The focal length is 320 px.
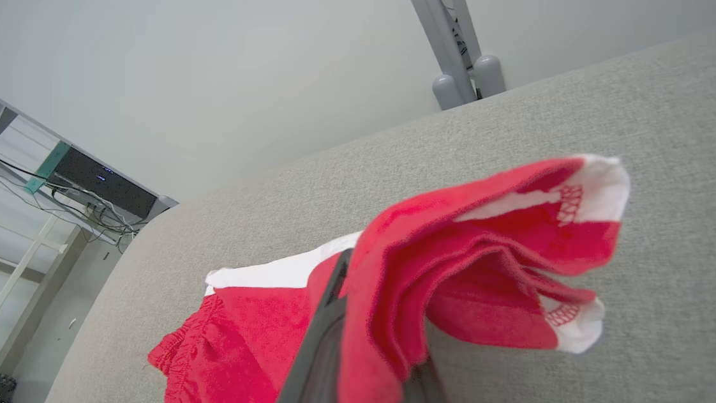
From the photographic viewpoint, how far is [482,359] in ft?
0.50

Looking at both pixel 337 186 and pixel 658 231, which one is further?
pixel 337 186

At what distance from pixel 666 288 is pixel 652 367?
0.114 ft

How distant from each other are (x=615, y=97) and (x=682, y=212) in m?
0.10

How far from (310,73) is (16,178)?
1.51 metres

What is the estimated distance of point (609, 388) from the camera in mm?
117

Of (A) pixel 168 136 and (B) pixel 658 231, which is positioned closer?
(B) pixel 658 231

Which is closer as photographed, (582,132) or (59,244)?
(582,132)

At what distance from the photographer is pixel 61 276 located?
1.86 m

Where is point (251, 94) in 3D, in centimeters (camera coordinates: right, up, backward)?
(-22.0, 22.0, -67.1)

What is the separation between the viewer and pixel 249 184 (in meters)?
0.43

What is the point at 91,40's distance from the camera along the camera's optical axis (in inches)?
23.90

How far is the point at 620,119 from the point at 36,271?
9.055 ft

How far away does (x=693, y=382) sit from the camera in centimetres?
10.3

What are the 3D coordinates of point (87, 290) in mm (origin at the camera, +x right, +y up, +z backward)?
(-1432, -467, -1596)

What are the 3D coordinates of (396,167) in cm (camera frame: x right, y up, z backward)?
(3.6, 3.1, -29.3)

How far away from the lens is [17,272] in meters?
1.78

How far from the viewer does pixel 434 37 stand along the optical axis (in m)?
0.52

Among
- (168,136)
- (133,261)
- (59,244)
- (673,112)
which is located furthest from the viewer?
(59,244)

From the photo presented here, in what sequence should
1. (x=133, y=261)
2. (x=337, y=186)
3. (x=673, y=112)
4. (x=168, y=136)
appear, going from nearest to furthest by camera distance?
(x=673, y=112)
(x=337, y=186)
(x=133, y=261)
(x=168, y=136)

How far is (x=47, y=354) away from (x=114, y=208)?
0.82 metres

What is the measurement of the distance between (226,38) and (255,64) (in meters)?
0.06

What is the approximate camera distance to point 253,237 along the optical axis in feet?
1.13
